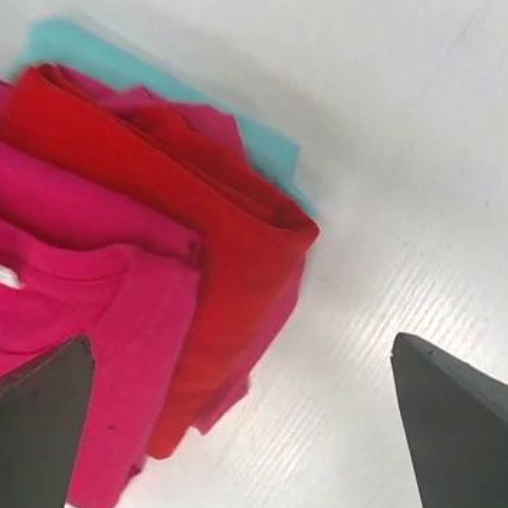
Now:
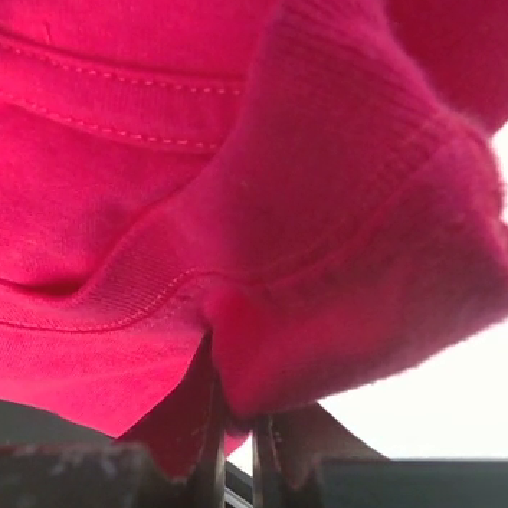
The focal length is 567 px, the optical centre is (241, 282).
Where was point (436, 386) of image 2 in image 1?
[250, 487]
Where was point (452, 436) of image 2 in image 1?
out of view
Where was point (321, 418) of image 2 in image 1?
on the gripper
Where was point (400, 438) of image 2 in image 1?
out of view
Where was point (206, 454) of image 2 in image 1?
on the gripper
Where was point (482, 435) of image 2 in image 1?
out of view
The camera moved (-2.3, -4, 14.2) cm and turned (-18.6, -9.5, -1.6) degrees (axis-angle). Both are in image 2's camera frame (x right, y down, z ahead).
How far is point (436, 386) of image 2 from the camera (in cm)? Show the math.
Same point in image 1: (250, 487)
Lens distortion: small
Corrected for the turn = (250, 487) rotated by (18.6, 9.5, 1.6) degrees = (340, 297)
Shift in x = 340 - 436 = -96 px
Pixels from centre = 340 - 241 = 99 px
Depth = (focal length × move right - pixels from centre × move ahead) / shift = (567 × (-2.3) - 99 × 14.2) / (-96) = (-1304.1 - 1405.8) / (-96) = -2709.9 / (-96) = 28.2 cm
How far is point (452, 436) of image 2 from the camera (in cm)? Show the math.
Same point in image 1: out of view, so can't triangulate
Depth by eye ≈ 28.5 cm
